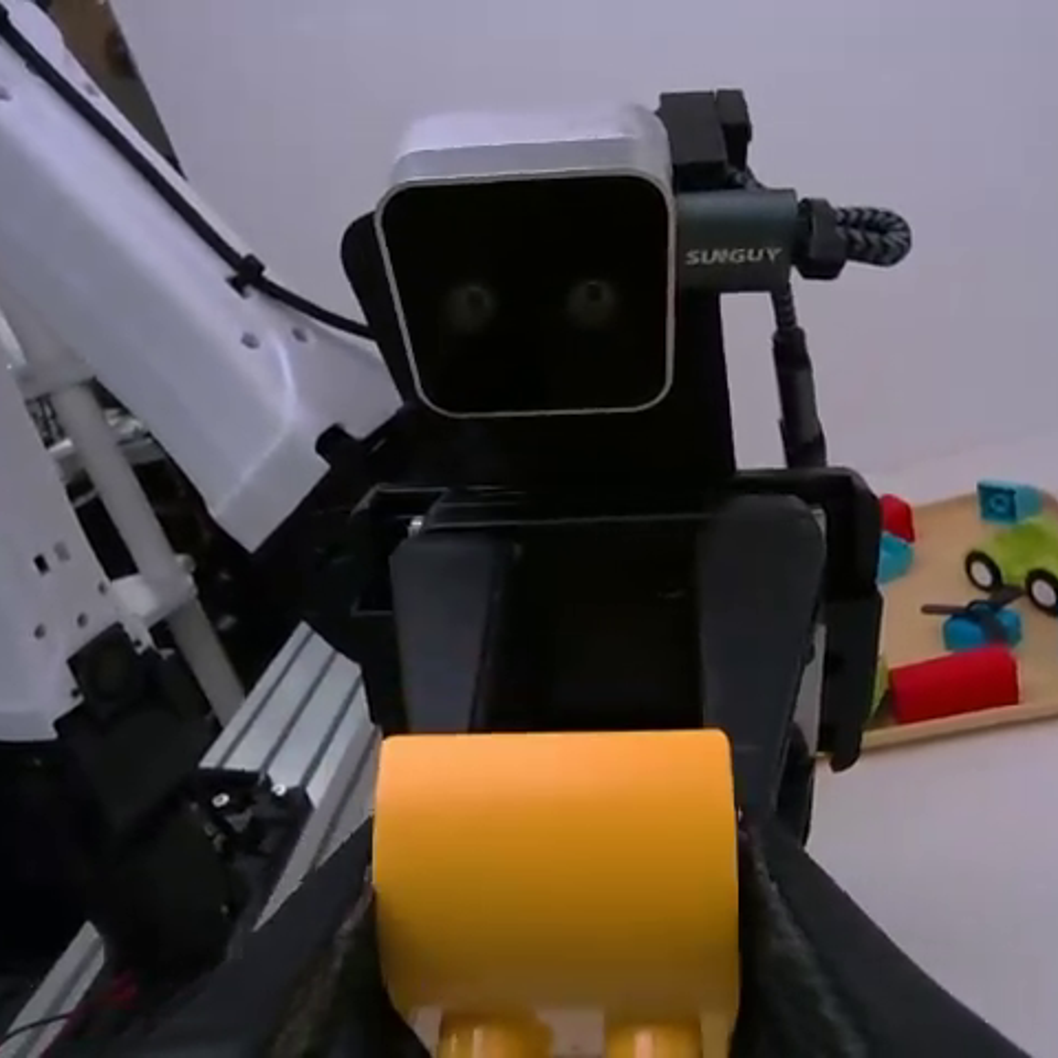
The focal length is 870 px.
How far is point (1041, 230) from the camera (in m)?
0.71
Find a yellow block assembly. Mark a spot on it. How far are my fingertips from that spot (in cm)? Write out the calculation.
Where the fingertips would meet: pixel (571, 856), depth ≈ 9.5 cm
Yellow block assembly: pixel (558, 869), depth ≈ 7.7 cm
Ahead = object depth - fingertip depth = 7.7 - 9.5 = -1.8 cm
Right of the fingertips ≈ -0.1 cm
Down from the fingertips ≈ -0.5 cm
Straight-line distance = sqrt(ahead^2 + right^2 + down^2) = sqrt((-1.8)^2 + (-0.1)^2 + (-0.5)^2) = 1.9 cm
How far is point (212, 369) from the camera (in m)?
0.25
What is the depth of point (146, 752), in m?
0.39
